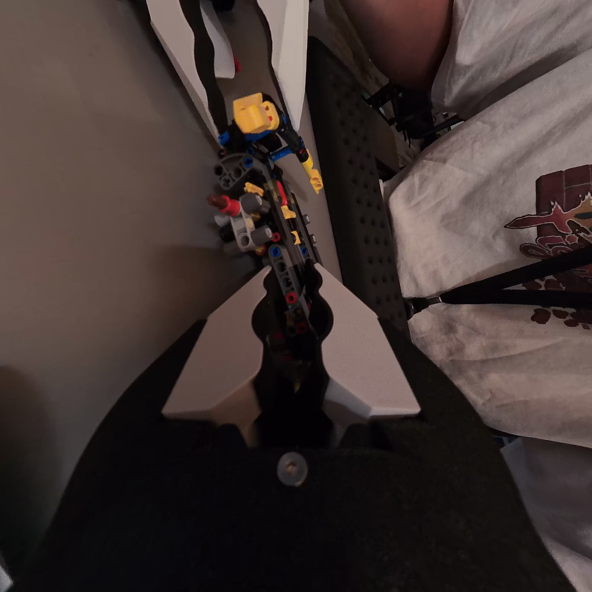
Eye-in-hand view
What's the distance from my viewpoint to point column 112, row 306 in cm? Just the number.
11.3
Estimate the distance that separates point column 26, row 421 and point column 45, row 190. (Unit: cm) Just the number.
9.0
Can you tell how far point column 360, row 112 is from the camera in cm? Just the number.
30.2
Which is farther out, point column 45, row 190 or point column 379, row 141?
point column 379, row 141
